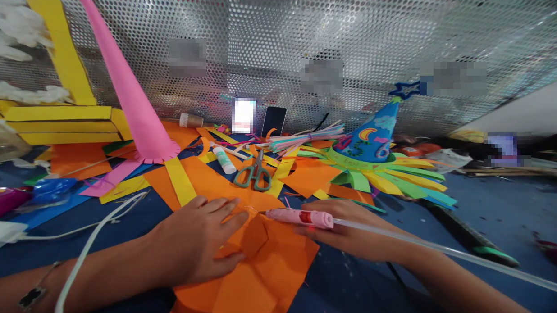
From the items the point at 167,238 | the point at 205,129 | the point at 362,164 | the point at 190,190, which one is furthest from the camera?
the point at 205,129

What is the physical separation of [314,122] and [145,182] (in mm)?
573

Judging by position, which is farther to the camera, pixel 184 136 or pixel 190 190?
pixel 184 136

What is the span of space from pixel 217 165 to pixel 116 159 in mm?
257

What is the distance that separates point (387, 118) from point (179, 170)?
0.495 metres

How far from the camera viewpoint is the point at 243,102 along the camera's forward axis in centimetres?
45.8

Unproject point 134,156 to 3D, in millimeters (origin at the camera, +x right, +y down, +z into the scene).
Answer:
(-366, 0, 285)

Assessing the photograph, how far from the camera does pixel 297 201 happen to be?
0.327 m

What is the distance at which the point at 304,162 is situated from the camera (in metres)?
0.404

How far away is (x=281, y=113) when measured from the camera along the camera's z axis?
50.2 cm

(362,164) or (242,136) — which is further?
(242,136)

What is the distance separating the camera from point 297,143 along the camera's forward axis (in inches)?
18.61

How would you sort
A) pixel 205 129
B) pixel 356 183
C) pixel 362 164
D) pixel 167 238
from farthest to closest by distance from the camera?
pixel 205 129 > pixel 362 164 > pixel 356 183 > pixel 167 238

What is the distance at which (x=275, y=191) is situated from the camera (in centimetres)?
32.9

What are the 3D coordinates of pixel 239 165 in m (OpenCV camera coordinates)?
(-0.107, 0.034, 0.365)

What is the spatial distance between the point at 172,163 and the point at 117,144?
204mm

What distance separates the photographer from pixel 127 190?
226 millimetres

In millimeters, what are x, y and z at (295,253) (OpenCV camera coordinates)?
(23, 196, 230)

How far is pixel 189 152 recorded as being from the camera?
36.3cm

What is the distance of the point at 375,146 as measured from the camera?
39.2 centimetres

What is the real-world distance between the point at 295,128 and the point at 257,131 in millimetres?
148

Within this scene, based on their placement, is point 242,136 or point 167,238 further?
point 242,136

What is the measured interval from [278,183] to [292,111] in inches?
13.48
